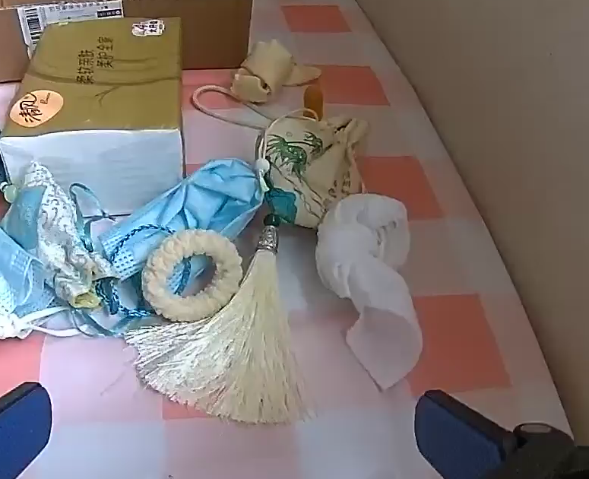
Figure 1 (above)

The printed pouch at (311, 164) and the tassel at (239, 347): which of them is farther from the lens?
the printed pouch
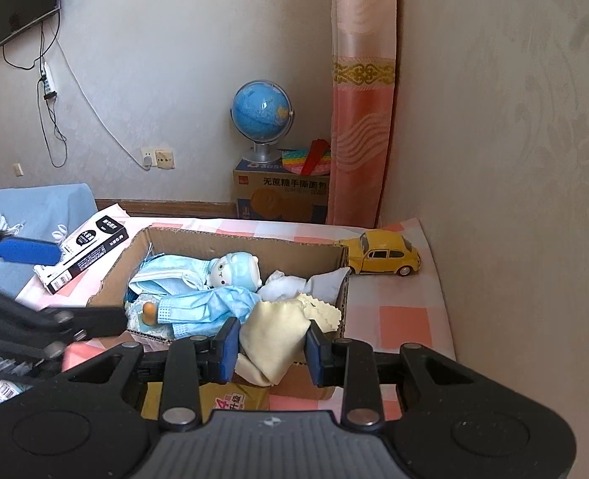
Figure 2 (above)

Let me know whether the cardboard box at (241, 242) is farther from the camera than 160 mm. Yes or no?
yes
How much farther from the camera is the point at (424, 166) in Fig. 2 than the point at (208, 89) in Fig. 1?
79 mm
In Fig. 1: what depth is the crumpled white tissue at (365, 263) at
roughly 258 mm
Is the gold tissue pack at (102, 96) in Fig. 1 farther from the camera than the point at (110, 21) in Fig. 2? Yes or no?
no
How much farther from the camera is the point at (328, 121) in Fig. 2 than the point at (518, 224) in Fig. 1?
805 mm
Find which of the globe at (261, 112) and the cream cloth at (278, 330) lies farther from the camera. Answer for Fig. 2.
the globe
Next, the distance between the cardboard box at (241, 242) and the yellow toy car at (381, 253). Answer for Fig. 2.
roughly 161 mm
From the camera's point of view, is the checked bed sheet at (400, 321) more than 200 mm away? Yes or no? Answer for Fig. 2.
yes
